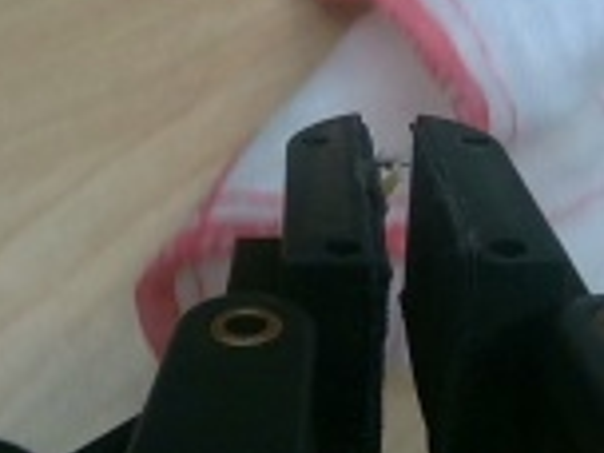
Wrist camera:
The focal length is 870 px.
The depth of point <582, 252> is 15.3 cm.
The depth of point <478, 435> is 7.8 cm.
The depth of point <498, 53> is 14.7 cm.
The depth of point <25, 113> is 17.3 cm.
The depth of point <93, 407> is 14.6 cm.
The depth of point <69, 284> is 15.6 cm.
